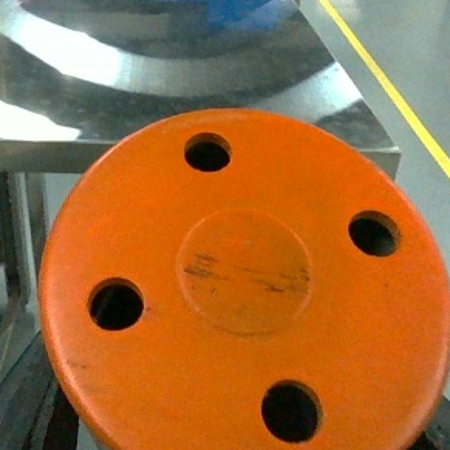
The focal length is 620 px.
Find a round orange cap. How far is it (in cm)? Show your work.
Position in the image: (248, 296)
Endpoints: (59, 214), (436, 403)
Apparent size = √((436 - 59)² + (403 - 214)²) = 422 px
Physical size ≈ 4.4 cm
Distance = focal length · physical size / apparent size = 620 · 4.4 / 422 = 6.5 cm
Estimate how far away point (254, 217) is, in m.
0.07
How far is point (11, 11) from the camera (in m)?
1.04
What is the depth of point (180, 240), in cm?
6.6
